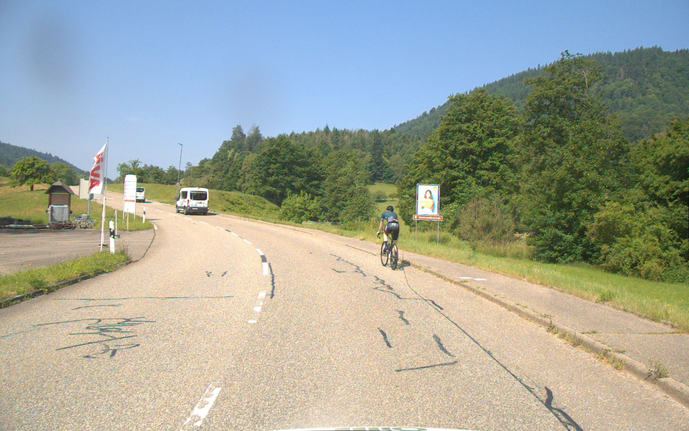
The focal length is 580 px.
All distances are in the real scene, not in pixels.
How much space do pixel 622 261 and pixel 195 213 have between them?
115 ft

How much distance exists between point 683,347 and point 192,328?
236 inches

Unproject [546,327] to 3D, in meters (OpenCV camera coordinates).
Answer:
(2.70, 1.51, 7.96)

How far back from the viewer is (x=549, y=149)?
163ft

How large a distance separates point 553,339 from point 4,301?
8512mm

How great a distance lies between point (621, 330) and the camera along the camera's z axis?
7.32m

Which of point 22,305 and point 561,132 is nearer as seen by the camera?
point 22,305

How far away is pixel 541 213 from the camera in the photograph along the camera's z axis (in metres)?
49.2

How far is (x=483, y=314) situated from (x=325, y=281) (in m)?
4.85

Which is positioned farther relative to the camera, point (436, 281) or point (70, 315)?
point (436, 281)

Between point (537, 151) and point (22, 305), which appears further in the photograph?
point (537, 151)

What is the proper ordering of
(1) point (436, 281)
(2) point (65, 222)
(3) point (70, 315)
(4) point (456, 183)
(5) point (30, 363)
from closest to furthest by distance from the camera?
(5) point (30, 363), (3) point (70, 315), (1) point (436, 281), (2) point (65, 222), (4) point (456, 183)

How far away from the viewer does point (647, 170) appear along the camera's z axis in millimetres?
39191

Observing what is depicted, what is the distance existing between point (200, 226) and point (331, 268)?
2666 centimetres

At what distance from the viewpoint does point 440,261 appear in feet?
57.7

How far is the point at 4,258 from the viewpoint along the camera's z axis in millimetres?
17624

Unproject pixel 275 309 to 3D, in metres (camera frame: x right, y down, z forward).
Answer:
(-1.20, 1.49, 9.27)

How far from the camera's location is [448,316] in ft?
28.5

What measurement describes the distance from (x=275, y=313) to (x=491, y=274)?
6.84 meters

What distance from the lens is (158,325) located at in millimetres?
8032

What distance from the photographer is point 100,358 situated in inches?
248

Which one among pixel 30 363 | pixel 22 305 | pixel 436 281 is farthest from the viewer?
pixel 436 281

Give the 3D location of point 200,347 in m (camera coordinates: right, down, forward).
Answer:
(-1.74, 1.49, 6.72)
